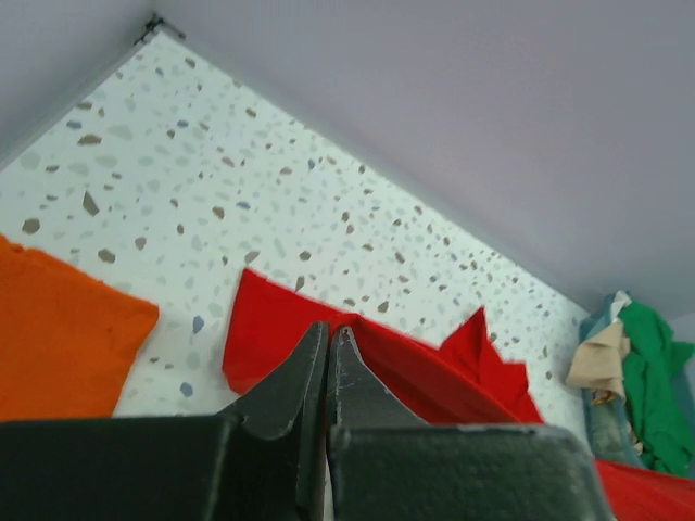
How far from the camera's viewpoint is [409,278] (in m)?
0.692

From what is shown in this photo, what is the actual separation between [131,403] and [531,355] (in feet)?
2.128

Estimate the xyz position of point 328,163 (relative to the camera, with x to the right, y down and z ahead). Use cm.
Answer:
(-4.4, -16.9, 71.0)

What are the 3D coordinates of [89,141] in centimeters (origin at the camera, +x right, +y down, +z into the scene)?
(-32.3, -14.9, 51.1)

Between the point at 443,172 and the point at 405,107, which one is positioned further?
the point at 443,172

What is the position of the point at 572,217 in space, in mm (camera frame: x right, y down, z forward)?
(407, -86, 784)

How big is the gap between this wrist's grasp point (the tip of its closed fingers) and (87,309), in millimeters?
355

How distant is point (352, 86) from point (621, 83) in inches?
15.39

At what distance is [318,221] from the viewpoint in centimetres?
64.4

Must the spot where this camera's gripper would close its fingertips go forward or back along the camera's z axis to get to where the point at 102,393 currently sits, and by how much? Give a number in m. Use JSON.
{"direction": "forward", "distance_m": 0.233}

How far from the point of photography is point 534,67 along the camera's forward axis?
1.952 ft

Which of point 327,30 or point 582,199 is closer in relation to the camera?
point 327,30

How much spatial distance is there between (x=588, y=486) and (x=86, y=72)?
68.4 centimetres

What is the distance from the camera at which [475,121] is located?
0.680 metres

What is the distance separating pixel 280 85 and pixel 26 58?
359 millimetres

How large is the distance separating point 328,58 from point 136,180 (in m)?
0.346

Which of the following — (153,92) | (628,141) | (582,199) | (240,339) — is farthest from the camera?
(582,199)

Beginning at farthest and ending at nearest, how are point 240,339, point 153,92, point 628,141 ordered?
1. point 628,141
2. point 153,92
3. point 240,339

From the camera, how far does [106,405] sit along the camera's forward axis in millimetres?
384

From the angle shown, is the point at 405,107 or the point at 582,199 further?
the point at 582,199

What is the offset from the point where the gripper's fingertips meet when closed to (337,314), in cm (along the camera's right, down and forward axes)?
(-1.5, 4.4, 42.8)

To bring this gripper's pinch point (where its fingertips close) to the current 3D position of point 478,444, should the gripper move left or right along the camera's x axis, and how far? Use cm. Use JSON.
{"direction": "right", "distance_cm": 1.8}

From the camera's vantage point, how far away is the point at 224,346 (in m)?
0.488

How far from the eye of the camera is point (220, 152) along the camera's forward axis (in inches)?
23.87

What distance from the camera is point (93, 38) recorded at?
545mm

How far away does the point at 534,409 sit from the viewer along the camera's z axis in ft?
2.253

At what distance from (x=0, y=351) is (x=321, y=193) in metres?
0.443
